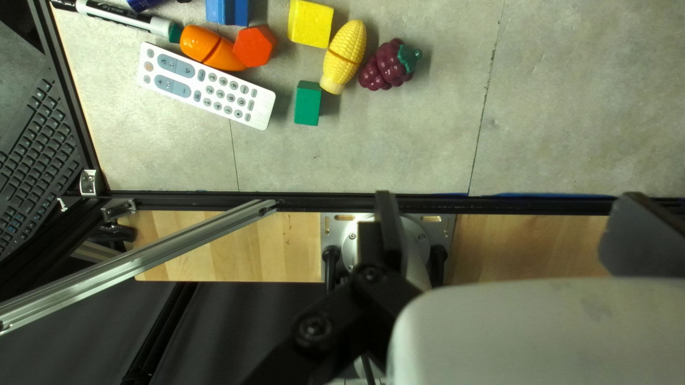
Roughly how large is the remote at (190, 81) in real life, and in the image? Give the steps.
Actual size ~ 14.9 cm
Edges: (139, 62), (271, 111)
Size in pixels = sqrt((271 - 139)**2 + (111 - 62)**2) = 141 px
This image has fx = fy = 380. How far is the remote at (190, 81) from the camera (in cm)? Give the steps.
Depth = focal length * actual size / size in pixels = 380 * 14.9 / 141 = 40.2 cm
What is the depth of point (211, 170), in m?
0.50
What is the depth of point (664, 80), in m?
0.44
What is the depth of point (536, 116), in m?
0.46
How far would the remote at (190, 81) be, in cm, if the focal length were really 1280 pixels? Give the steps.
Depth = focal length * actual size / size in pixels = 1280 * 14.9 / 141 = 135.3 cm
